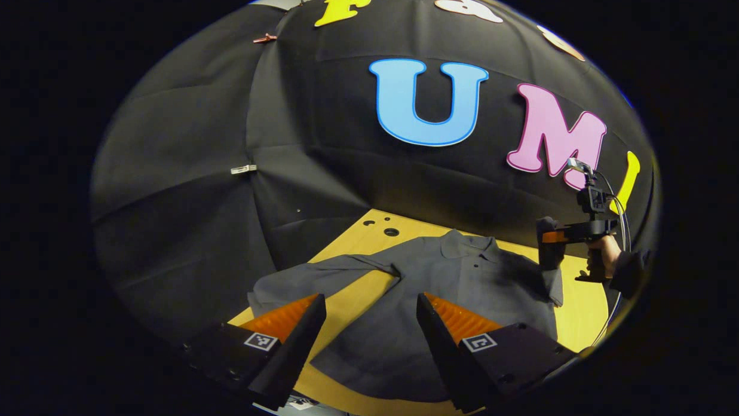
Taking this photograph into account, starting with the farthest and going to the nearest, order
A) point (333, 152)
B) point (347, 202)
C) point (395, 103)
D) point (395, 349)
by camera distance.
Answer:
point (347, 202) → point (333, 152) → point (395, 103) → point (395, 349)

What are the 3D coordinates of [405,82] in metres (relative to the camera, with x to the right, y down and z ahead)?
(0.100, -0.410, 0.430)

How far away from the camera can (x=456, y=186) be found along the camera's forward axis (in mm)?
555

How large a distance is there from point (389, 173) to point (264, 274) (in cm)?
72.8

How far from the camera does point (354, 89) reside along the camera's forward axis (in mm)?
508

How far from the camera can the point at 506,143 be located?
0.396m

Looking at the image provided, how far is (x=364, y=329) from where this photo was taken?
30.5cm

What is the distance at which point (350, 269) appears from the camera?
48.2 centimetres

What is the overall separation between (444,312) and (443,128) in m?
0.504

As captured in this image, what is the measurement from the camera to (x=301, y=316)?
0.353 ft

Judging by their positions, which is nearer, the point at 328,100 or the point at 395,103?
the point at 395,103

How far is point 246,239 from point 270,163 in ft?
1.180

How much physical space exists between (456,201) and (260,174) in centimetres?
73.8

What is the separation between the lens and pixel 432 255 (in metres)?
0.544

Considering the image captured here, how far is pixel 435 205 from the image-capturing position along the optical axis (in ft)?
2.119

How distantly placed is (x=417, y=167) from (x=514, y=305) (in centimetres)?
53.9

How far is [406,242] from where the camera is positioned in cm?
60.8

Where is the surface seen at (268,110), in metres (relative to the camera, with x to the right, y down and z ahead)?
(-0.401, -0.438, 0.589)

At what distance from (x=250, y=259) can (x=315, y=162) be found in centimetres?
53.7

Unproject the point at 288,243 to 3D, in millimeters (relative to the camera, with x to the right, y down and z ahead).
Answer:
(-365, 180, 796)

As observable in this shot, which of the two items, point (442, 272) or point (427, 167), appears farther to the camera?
point (427, 167)

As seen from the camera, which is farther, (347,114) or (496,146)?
(347,114)

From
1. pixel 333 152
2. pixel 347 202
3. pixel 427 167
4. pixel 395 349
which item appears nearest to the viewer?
pixel 395 349
